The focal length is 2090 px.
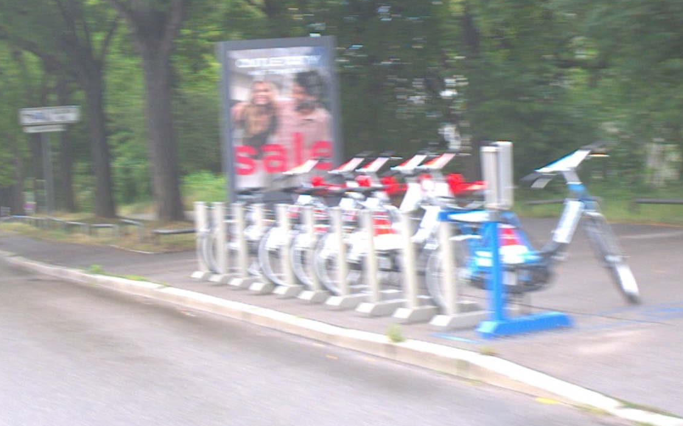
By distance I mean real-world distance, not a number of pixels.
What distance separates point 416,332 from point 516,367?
172 cm

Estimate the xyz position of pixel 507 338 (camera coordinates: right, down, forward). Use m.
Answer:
(1.05, 0.79, 13.23)

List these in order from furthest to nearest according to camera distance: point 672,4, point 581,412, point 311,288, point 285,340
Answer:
point 672,4 > point 311,288 > point 285,340 > point 581,412

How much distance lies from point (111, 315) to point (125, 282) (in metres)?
3.83

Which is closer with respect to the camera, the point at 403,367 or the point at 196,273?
the point at 403,367

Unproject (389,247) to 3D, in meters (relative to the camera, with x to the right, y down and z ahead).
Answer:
(0.36, 0.25, 15.62)

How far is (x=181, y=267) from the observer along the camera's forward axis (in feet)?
79.3

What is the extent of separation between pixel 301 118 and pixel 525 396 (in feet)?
44.8

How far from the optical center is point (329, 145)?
82.4 feet

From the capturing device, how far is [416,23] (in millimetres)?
40338

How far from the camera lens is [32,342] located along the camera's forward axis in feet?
53.9

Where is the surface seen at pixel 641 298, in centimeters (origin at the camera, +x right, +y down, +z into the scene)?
(207, 59, 1444)

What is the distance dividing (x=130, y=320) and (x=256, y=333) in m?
2.17

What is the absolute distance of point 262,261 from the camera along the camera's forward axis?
19.5 metres

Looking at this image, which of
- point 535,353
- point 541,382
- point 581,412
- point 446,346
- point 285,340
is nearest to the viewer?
point 581,412

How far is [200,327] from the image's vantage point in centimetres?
1708

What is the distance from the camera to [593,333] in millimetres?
13262

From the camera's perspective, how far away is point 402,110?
4448cm

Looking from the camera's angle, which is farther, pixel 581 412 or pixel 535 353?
pixel 535 353

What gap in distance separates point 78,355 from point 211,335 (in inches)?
57.7

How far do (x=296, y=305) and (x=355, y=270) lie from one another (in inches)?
48.2

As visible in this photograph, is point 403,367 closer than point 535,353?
No

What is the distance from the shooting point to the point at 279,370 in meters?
13.8
